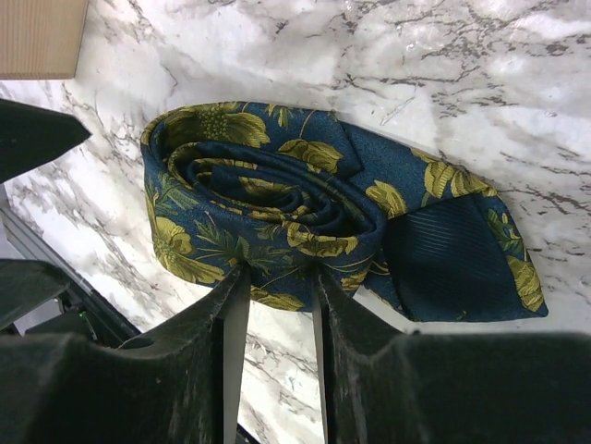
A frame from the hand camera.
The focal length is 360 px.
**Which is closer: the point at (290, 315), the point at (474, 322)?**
point at (474, 322)

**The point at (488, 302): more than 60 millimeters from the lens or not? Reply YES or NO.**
YES

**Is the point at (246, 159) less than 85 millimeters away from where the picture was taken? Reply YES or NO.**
NO

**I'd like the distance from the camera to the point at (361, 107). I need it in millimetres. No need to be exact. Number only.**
145

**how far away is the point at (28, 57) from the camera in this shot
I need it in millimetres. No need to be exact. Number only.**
248

